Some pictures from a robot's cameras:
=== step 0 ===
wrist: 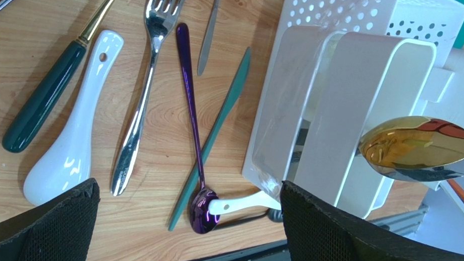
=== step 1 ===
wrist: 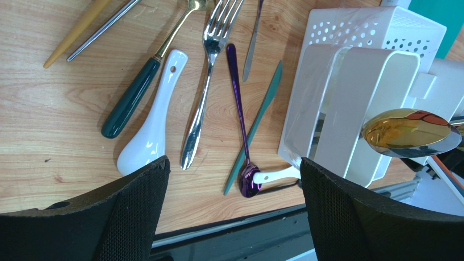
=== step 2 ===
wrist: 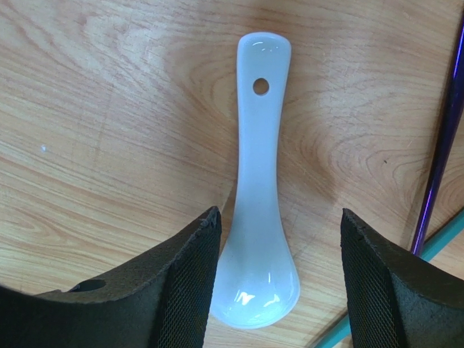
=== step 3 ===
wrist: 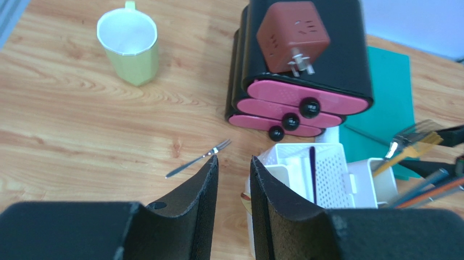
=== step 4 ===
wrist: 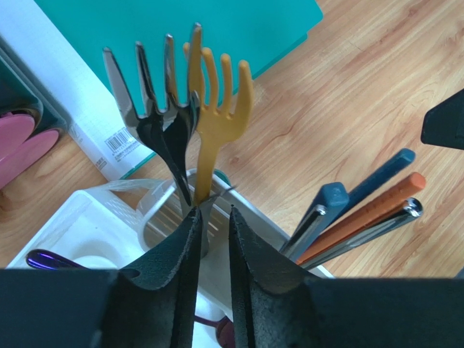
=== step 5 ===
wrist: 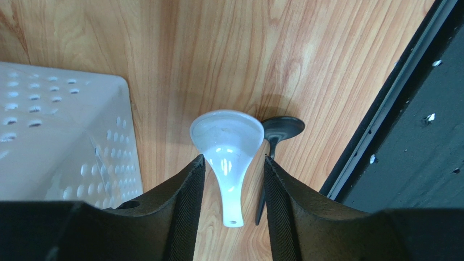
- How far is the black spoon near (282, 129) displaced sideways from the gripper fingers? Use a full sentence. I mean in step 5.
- Lining my fingers up with the black spoon near (282, 129) takes a sideways move of 3.0 centimeters right.
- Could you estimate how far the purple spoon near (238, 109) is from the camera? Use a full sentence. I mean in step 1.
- Measured from the camera, the purple spoon near (238, 109) is 28.4 centimeters away.
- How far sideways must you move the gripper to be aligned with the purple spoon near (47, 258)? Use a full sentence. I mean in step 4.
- Laterally, the purple spoon near (47, 258) lies away from the gripper tips by 9.6 centimeters left.
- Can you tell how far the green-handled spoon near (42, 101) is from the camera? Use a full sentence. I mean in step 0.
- The distance from the camera to the green-handled spoon near (42, 101) comes out to 20.6 centimeters.
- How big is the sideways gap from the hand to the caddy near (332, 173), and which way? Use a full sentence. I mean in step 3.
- Seen from the wrist camera, the caddy near (332, 173) is offset from the fingertips by 15.8 centimeters right.
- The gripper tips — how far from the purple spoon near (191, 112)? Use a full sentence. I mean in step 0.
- The purple spoon near (191, 112) is located 14.5 centimeters from the end effector's fingertips.
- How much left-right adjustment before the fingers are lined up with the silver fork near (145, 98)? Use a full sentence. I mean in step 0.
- The side-to-side move that centers the gripper on the silver fork near (145, 98) is 3.5 centimeters left.
